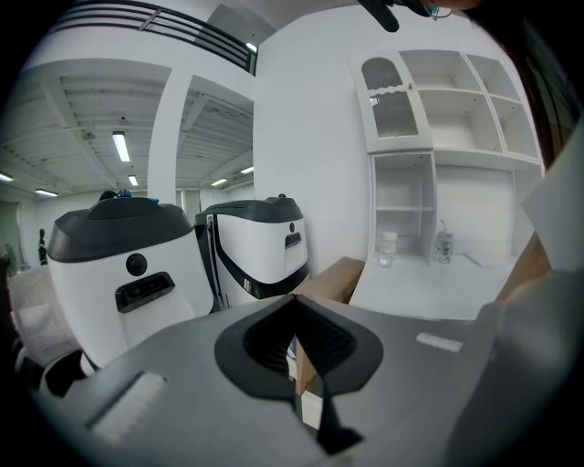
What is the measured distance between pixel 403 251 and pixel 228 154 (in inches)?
154.38

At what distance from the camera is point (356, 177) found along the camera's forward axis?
777 millimetres

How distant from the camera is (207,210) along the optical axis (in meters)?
0.70

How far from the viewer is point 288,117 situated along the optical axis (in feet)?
3.23

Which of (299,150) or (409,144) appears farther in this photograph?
(299,150)

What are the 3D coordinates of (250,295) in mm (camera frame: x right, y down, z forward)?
(-202, 297, 587)

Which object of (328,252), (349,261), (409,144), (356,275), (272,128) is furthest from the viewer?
(272,128)

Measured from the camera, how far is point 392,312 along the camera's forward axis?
10.93 inches

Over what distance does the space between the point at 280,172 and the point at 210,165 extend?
12.090 ft

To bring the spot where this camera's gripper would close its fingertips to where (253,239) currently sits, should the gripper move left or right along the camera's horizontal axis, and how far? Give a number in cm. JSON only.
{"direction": "left", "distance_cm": 18.3}

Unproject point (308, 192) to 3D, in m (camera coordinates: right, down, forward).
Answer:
(0.111, -0.287, 1.004)

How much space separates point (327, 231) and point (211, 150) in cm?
337.2

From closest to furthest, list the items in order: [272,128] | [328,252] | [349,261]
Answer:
[349,261]
[328,252]
[272,128]

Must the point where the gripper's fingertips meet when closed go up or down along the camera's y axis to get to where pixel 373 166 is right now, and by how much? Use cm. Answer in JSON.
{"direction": "up", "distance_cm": 34.4}

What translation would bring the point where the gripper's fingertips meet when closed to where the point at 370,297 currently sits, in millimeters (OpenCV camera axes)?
(212, 141, 237)

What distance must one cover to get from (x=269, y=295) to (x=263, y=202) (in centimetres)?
42.7

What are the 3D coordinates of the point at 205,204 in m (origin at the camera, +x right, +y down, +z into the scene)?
(-3.920, -1.174, 5.442)

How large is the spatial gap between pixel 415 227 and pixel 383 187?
0.30 m

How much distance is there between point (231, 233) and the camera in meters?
0.60

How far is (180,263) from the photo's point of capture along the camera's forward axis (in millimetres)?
334

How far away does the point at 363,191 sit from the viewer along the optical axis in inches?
30.17

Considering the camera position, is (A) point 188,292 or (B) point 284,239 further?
(B) point 284,239

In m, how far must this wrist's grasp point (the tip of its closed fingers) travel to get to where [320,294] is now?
0.45

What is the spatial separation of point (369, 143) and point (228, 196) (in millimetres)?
6586

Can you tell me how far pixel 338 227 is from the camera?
35.62 inches

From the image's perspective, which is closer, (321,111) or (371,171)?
(371,171)

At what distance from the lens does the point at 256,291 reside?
1.924 feet
